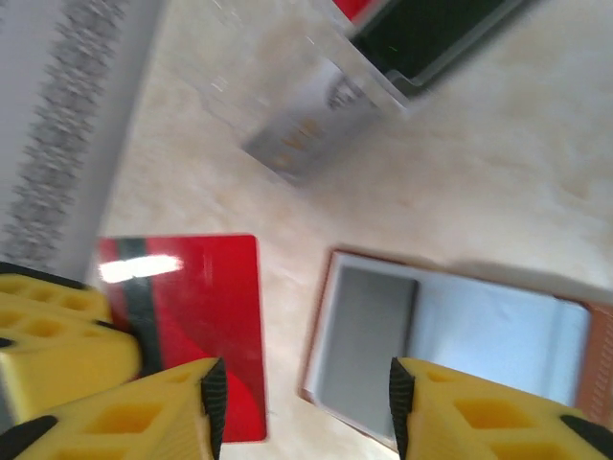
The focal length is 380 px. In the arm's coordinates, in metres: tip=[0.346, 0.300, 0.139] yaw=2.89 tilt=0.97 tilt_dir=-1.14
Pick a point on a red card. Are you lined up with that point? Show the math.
Red card: at (184, 292)
Going straight down, the gripper lands at: (477, 352)
Error right in the image ≈ -0.054 m
Error up in the image ≈ 0.023 m
Image right, in the arm's axes = (cos(yaw), sin(yaw)) = (cos(2.89), sin(2.89)) = (-0.969, 0.249)
Image up, in the arm's axes = (-sin(yaw), cos(yaw)) = (-0.249, -0.969)
Move = error right * image right + error up * image up = -0.054 * (-0.969, 0.249) + 0.023 * (-0.249, -0.969) = (0.047, -0.036) m
Target = tip + move = (0.346, 0.300) + (0.047, -0.036) = (0.393, 0.264) m
Distance to move = sqrt(0.047^2 + (-0.036)^2) = 0.059 m
Lined up (within 0.02 m)? 0.059 >= 0.02, so no
